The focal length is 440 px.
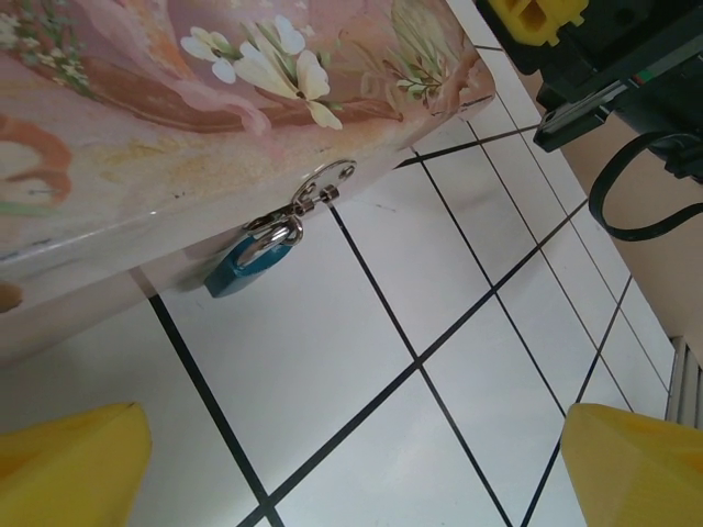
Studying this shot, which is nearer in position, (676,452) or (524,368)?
(676,452)

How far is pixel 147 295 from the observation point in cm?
14.0

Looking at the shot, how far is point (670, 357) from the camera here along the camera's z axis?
18.55 inches

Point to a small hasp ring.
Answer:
(330, 176)

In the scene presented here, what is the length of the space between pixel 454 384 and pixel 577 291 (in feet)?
0.687

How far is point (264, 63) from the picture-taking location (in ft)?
0.312

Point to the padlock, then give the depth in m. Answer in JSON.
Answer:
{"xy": [248, 265], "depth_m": 0.134}

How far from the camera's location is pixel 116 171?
0.211 ft

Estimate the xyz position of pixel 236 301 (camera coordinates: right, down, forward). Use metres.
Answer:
(-0.043, 0.013, 0.165)

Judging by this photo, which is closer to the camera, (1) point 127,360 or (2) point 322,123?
(2) point 322,123

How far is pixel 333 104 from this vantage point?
0.105 meters

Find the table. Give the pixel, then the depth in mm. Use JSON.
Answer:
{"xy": [438, 362], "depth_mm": 225}

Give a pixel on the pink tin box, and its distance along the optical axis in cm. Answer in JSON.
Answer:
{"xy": [221, 88], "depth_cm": 8.4}

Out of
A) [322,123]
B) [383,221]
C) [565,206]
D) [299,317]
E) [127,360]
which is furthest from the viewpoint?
[565,206]

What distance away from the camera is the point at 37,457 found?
0.069m

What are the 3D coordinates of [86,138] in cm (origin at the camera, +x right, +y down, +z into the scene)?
(-3.9, -1.9, 6.3)

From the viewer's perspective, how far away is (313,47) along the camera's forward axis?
0.358 feet

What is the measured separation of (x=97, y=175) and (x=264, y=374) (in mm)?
112

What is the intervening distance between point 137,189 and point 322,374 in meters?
0.127

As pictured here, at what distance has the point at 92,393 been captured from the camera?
4.89 inches

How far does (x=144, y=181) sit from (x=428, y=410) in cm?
17.7
